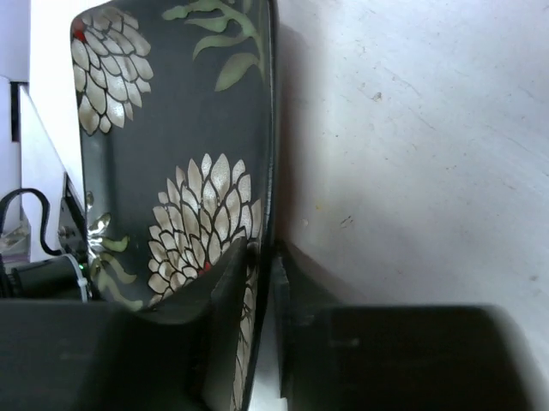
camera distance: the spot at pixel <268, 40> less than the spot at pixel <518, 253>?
No.
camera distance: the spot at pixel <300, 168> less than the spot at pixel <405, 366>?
No.
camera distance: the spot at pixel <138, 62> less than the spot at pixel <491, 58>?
No.
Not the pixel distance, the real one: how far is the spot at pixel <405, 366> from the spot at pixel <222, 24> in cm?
I get 15.2 cm.
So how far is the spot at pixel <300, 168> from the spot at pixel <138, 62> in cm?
They're about 11.8 cm apart.
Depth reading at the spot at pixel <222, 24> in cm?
The camera is 14.4 cm from the spot at pixel <222, 24>.
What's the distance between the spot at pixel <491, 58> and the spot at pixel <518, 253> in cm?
Roughly 5.2 cm.
